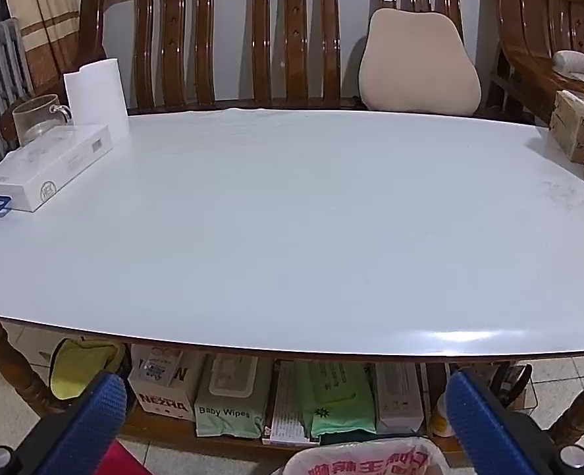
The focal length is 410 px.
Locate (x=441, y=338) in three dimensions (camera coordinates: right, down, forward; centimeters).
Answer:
(11.1, 7.4, 27.8)

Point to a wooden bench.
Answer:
(289,27)

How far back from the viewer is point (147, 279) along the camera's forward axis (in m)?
0.338

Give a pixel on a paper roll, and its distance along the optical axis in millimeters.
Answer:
[98, 93], 545 millimeters

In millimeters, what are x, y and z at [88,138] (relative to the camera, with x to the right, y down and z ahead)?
(-292, -147, 519)

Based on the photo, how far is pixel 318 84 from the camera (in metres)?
1.422

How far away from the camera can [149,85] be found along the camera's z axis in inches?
56.85

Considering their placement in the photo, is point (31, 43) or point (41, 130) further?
point (31, 43)

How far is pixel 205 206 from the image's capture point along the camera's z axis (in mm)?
426

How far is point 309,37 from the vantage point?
4.414ft

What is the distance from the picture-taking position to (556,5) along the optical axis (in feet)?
3.865

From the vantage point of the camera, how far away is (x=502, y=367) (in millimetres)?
508

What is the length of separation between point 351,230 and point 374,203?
0.055 m

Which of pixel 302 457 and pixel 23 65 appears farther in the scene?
pixel 23 65

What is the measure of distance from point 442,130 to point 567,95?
0.237 m

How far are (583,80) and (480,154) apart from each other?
1.016m

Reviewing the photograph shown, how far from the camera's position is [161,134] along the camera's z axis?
604mm

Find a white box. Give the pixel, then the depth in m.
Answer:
(45, 168), 0.447 m

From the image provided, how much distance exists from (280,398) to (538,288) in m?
0.418

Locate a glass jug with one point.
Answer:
[39,119]
